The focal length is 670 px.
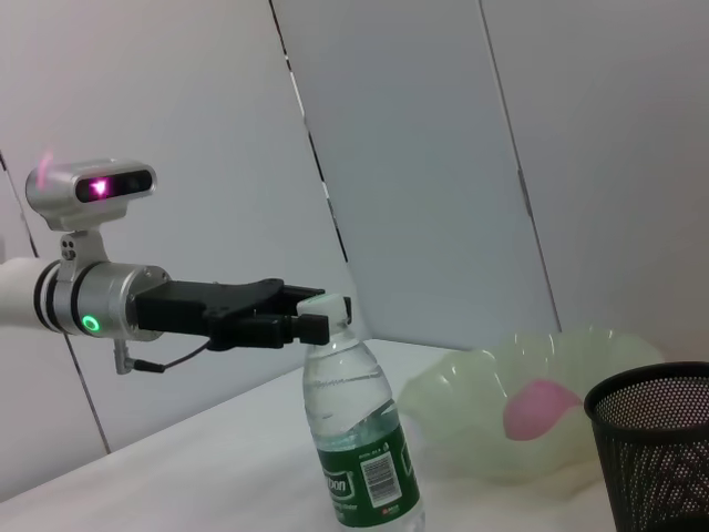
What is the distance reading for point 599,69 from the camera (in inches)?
21.91

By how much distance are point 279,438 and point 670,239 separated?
44.1 cm

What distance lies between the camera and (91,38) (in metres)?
0.86

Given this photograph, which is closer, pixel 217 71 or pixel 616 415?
pixel 616 415

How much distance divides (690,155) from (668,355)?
0.592ft

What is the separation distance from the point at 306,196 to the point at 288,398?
1.003 ft

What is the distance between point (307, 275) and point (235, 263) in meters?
0.11

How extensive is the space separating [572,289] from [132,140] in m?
0.58

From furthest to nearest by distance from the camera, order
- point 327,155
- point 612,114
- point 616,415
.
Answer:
1. point 327,155
2. point 612,114
3. point 616,415

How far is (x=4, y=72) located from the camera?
0.81 metres

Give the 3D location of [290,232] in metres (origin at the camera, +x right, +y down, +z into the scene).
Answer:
(-0.105, -0.052, 0.992)

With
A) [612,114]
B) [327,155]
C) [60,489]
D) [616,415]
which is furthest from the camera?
[327,155]

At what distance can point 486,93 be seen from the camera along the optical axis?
672mm

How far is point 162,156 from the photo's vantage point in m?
0.90

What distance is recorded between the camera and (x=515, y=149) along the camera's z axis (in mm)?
665

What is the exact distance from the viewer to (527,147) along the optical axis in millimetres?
649

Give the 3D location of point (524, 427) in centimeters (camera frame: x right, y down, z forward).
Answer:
(12.6, 12.4, 52.2)

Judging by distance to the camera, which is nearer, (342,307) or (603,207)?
(342,307)

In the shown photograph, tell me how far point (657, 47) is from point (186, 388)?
2.326 feet

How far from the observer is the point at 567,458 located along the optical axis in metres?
0.49

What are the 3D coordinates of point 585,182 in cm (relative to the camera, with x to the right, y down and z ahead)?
(20.1, -7.7, 60.6)

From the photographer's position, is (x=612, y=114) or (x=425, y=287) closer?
(x=612, y=114)

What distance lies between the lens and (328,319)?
1.414 feet
